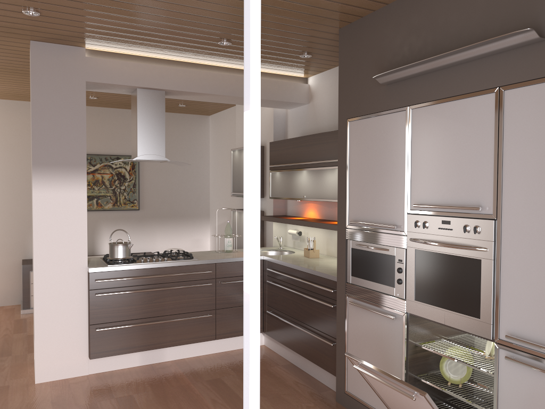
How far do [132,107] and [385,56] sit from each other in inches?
94.7

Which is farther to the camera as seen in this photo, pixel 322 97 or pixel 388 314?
pixel 322 97

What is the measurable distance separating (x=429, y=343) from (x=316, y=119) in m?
2.56

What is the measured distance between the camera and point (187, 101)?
246 inches

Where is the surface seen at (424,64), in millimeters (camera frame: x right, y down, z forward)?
(819, -756, 2544)

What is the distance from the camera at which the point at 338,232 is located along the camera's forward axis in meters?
3.42

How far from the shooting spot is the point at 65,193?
3.81 metres

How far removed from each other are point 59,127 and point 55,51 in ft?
1.94

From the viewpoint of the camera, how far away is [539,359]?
2.09 m

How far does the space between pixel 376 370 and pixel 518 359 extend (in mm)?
656

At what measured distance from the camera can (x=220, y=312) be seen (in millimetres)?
4391

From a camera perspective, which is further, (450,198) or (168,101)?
(168,101)

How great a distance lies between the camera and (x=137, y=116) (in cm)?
413

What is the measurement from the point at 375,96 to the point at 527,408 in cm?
192

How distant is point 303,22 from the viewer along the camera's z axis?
3.25m

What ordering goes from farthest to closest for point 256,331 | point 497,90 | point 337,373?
point 337,373, point 497,90, point 256,331

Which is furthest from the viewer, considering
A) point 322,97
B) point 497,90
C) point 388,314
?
point 322,97

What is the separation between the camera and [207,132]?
24.4ft

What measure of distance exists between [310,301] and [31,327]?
3.37 m

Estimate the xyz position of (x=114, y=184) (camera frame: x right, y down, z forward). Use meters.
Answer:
(-2.28, -0.29, 6.79)

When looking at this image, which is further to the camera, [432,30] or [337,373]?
[337,373]

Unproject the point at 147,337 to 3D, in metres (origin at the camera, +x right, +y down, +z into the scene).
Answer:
(-1.08, 1.15, 4.08)

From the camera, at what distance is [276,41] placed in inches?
145
